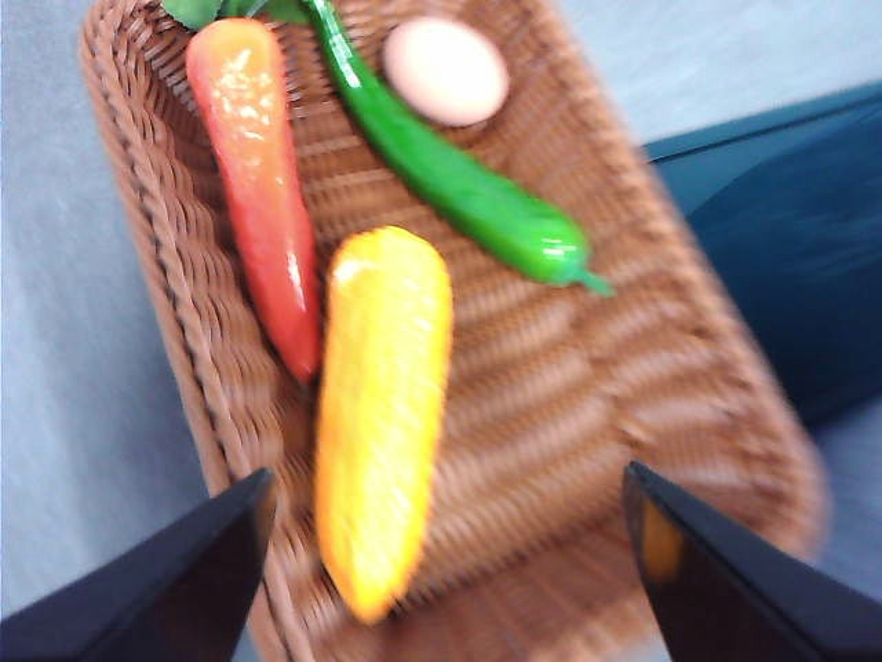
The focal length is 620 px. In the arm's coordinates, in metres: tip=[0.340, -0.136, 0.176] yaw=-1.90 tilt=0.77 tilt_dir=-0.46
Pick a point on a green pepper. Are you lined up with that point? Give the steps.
Green pepper: pixel (525, 231)
Where the gripper would land if lowered vertically: (418, 533)
Error right in the picture ≈ 0.043 m
Error up in the picture ≈ 0.124 m
Picture right, in the arm's axes = (cos(yaw), sin(yaw)) = (cos(-1.90), sin(-1.90)) = (-0.323, -0.946)
Picture up, in the arm's axes = (-sin(yaw), cos(yaw)) = (0.946, -0.323)
Move = error right · picture right + error up · picture up = 0.043 · (-0.323, -0.946) + 0.124 · (0.946, -0.323) = (0.103, -0.081) m
Target = tip + move = (0.340, -0.136) + (0.103, -0.081) = (0.443, -0.217) m
Length of the move = √(0.103² + (-0.081)²) = 0.131 m
Lined up (within 0.02 m)? 0.131 ≥ 0.02, so no
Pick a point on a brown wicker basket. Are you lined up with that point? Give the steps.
Brown wicker basket: pixel (573, 382)
Where the gripper would land if lowered vertically: (418, 533)
Error right in the picture ≈ 0.072 m
Error up in the picture ≈ 0.069 m
Picture right, in the arm's axes = (cos(yaw), sin(yaw)) = (cos(-1.90), sin(-1.90)) = (-0.323, -0.946)
Picture up, in the arm's axes = (-sin(yaw), cos(yaw)) = (0.946, -0.323)
Move = error right · picture right + error up · picture up = 0.072 · (-0.323, -0.946) + 0.069 · (0.946, -0.323) = (0.042, -0.090) m
Target = tip + move = (0.340, -0.136) + (0.042, -0.090) = (0.382, -0.226) m
Length of the move = √(0.042² + (-0.090)²) = 0.099 m
Lined up (within 0.02 m)? 0.099 ≥ 0.02, so no
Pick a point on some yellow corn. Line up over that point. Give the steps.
Yellow corn: pixel (390, 299)
Where the gripper would land if lowered vertically: (418, 533)
Error right in the picture ≈ -0.014 m
Error up in the picture ≈ 0.080 m
Picture right, in the arm's axes = (cos(yaw), sin(yaw)) = (cos(-1.90), sin(-1.90)) = (-0.323, -0.946)
Picture up, in the arm's axes = (-sin(yaw), cos(yaw)) = (0.946, -0.323)
Move = error right · picture right + error up · picture up = -0.014 · (-0.323, -0.946) + 0.080 · (0.946, -0.323) = (0.080, -0.013) m
Target = tip + move = (0.340, -0.136) + (0.080, -0.013) = (0.420, -0.149) m
Length of the move = √(0.080² + (-0.013)²) = 0.081 m
Lined up before the move (within 0.02 m)? 0.081 ≥ 0.02, so no
